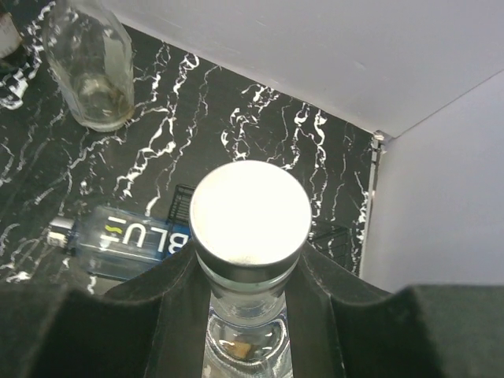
Input: If you tore the picture into two strips with a vertical tear separating the silver cap at (250, 209) from the wine bottle at (12, 51), which strip would the silver cap at (250, 209) be on, the left or right strip?
(1) left
(2) right
Output: 2
Input: Suppose the picture is drawn on a screen starting at its top row. Which shows up first, the silver cap at (250, 209) or the wine bottle at (12, 51)?
(1) the silver cap
(2) the wine bottle
Output: 2
Input: Moving at the same steady speed straight from the camera, which could the gripper reach last, the silver cap at (250, 209) or the wine bottle at (12, 51)?
(1) the silver cap
(2) the wine bottle
Output: 2
Input: Where would the wine bottle at (12, 51) land, top or bottom, once the image is given a quarter-turn counterclockwise?
(1) bottom
(2) top
Output: 1
